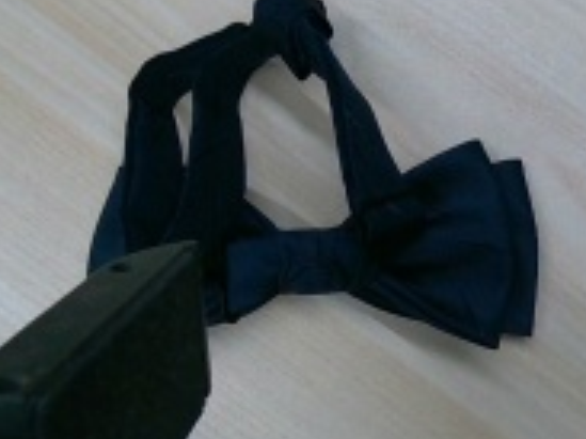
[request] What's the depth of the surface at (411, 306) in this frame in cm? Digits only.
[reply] 17.2
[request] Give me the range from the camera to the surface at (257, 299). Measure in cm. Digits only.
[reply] 18.1
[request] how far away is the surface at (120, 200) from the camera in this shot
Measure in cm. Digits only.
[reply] 19.3
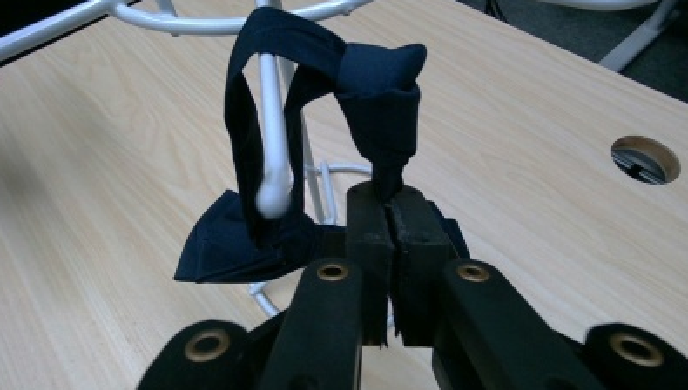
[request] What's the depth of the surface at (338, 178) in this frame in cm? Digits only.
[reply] 30.7
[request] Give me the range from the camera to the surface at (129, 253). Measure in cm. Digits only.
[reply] 28.5
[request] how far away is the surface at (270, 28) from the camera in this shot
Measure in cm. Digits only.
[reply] 7.9
